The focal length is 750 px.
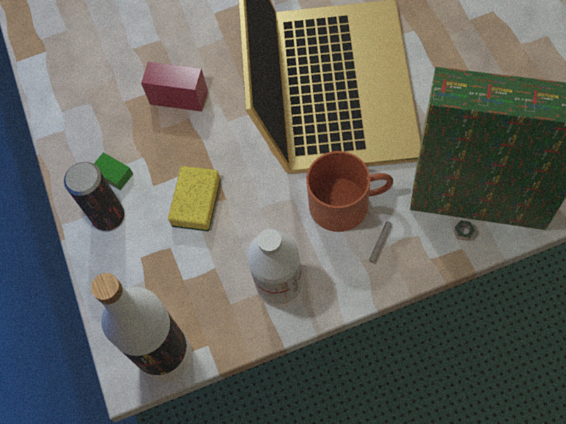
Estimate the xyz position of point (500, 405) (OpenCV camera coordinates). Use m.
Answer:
(0.545, 0.486, 1.880)

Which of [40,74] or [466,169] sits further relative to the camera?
[40,74]

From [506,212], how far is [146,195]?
1.786ft

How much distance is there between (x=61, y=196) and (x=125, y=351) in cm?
37.9

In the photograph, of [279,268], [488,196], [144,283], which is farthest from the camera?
[144,283]

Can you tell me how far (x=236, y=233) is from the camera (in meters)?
1.140

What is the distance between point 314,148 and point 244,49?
0.213 m

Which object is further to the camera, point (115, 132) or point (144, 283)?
point (115, 132)

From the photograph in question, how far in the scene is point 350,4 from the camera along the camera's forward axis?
4.233ft

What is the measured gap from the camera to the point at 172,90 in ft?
3.913

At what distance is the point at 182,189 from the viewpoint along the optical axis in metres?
1.144

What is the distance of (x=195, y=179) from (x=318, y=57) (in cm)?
29.9

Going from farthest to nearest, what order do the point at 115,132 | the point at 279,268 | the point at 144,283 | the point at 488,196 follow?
the point at 115,132 > the point at 144,283 > the point at 488,196 > the point at 279,268

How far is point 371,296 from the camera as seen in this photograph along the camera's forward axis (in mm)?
1083

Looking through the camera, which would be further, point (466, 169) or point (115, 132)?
point (115, 132)

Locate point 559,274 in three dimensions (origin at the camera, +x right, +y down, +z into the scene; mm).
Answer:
(742, 168, 2010)

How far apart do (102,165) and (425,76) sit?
54.2cm

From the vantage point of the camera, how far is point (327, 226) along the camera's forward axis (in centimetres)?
111.9

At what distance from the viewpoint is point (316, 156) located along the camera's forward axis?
1.171m

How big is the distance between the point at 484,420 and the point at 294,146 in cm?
104.6

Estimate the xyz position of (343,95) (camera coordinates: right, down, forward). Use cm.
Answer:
(9.8, -18.8, 121.3)

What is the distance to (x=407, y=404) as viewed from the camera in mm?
1898

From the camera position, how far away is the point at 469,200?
3.500ft
